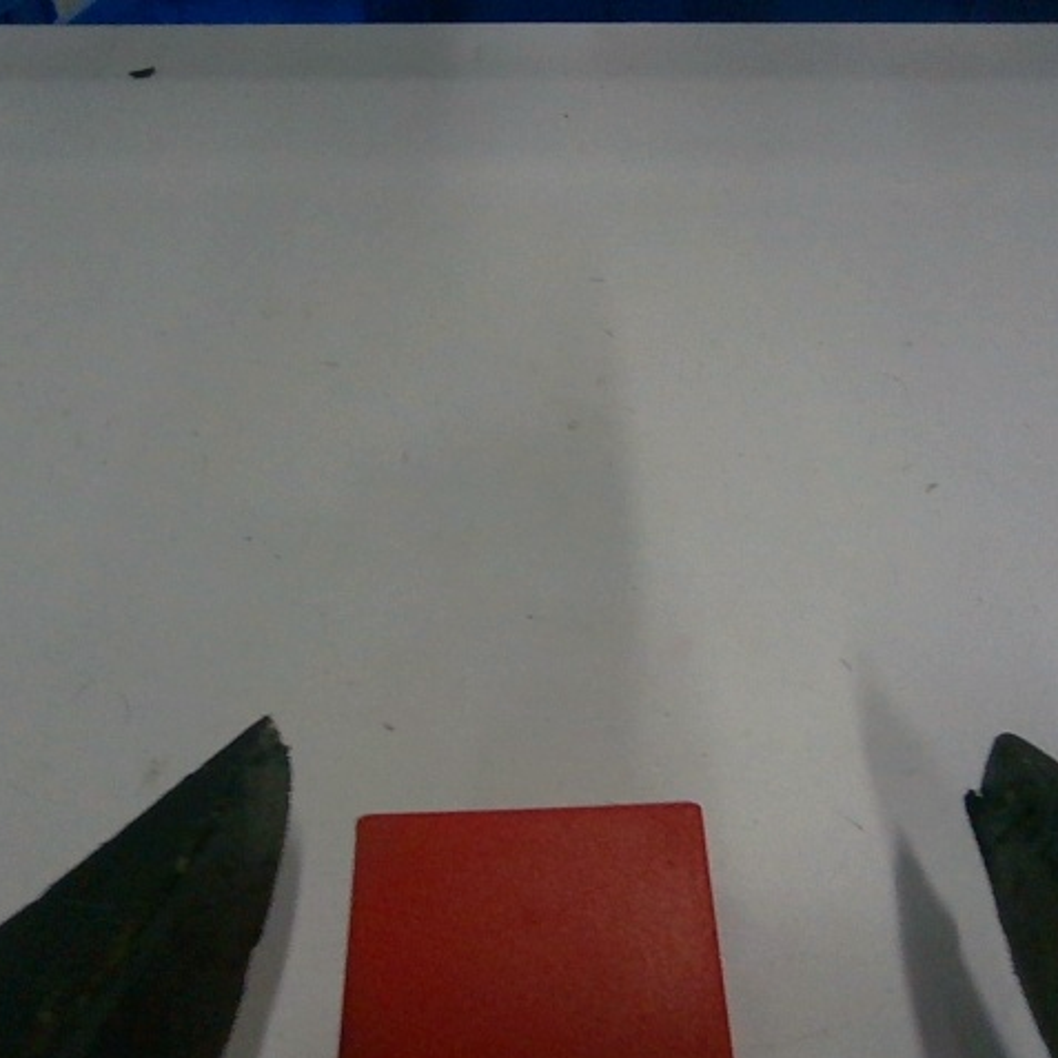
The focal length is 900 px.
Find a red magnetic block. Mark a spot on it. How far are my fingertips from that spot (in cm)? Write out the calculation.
Where the fingertips would meet: at (635, 755), depth ≈ 10.1 cm
Red magnetic block: at (524, 937), depth ≈ 8.1 cm
Forward = object depth − fingertip depth = 8.1 − 10.1 = -2.0 cm
Right of the fingertips ≈ -1.2 cm
Down from the fingertips ≈ 1.2 cm
Distance = √(forward² + right² + down²) = √((-2.0)² + (-1.2)² + 1.2²) = 2.6 cm
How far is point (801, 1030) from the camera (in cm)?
10.4
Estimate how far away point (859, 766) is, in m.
0.12
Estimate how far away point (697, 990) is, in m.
0.08
